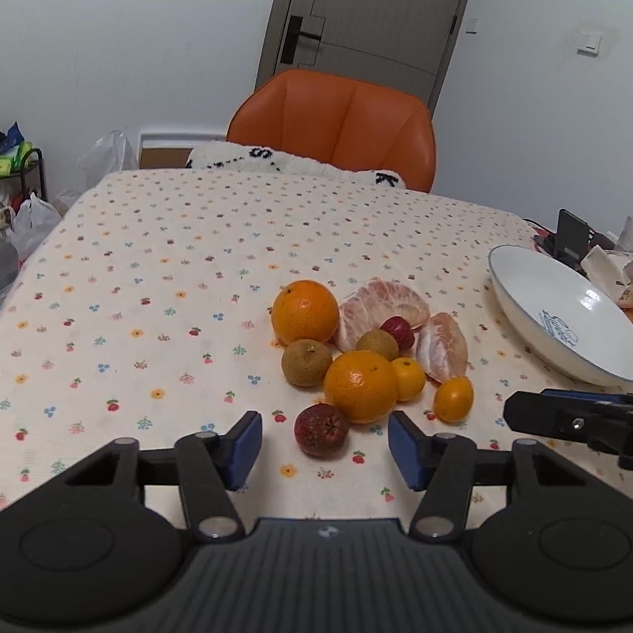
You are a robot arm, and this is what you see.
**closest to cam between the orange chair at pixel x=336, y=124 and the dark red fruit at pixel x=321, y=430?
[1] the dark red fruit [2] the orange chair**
1

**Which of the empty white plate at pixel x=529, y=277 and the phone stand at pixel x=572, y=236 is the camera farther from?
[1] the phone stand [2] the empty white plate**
1

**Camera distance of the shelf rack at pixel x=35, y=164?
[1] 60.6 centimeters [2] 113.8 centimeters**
2

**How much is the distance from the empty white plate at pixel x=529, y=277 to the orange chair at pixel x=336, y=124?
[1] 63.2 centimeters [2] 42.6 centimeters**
1

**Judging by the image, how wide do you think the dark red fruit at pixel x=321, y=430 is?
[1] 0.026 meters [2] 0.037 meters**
1

